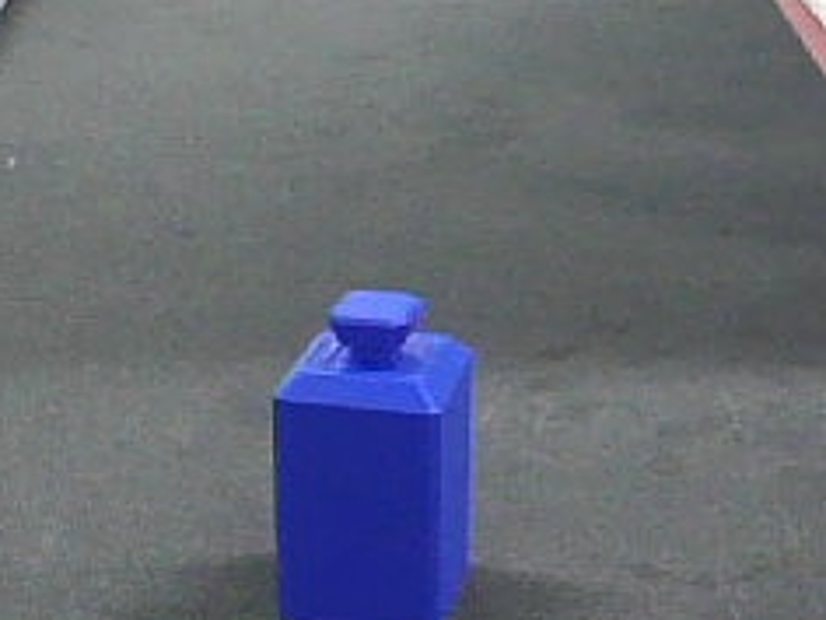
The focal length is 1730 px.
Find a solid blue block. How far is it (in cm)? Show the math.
Position in the image: (376, 408)
Endpoints: (273, 463), (469, 467)
Size in the image = √((469 − 273)² + (467 − 463)²) = 196 px
True size ≈ 5.2 cm
Depth = focal length × true size / size in the image = 1730 × 5.2 / 196 = 45.9 cm
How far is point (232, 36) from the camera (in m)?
1.163
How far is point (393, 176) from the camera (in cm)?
86.7
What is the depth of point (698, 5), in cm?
125.0
